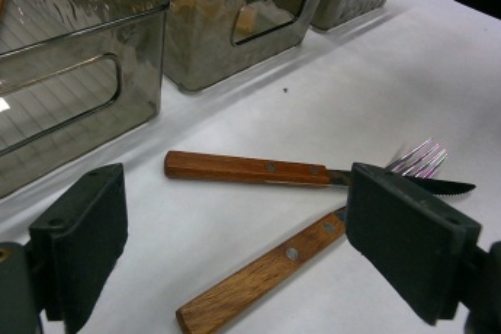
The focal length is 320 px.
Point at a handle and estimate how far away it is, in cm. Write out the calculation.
Pixel: (188, 164)
Edge pixels: (164, 163), (326, 174)
Size in the image = sqrt((326 - 164)**2 + (174 - 163)**2) = 162 px
Real size ~ 9.7 cm
Distance = focal length * real size / size in the image = 320 * 9.7 / 162 = 19.2 cm
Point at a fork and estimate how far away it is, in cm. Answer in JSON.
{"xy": [221, 302], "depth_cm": 13.7}
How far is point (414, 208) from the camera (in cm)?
7.2
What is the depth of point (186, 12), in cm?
18.8
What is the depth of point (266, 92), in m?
0.250
